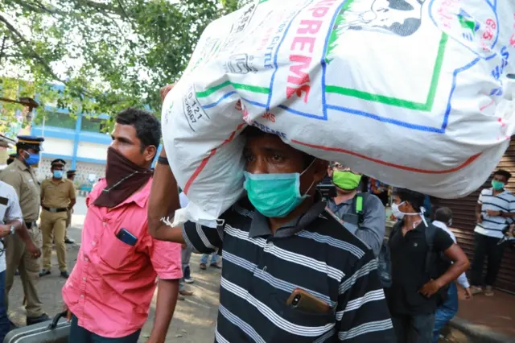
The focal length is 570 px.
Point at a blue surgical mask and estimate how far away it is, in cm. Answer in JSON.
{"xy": [274, 192], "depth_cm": 124.7}
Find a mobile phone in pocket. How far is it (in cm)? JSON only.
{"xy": [307, 302], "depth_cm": 115.2}
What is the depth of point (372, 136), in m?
0.979
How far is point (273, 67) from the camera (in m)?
1.027
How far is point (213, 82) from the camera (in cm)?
110.9
